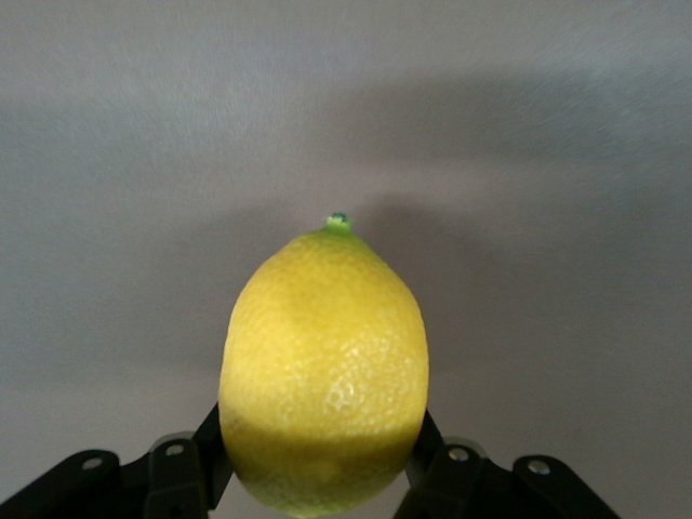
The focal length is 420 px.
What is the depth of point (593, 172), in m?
0.184
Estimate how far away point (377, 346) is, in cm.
10.7
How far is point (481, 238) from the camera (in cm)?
19.5
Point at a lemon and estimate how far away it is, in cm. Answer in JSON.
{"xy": [322, 384], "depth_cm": 10.1}
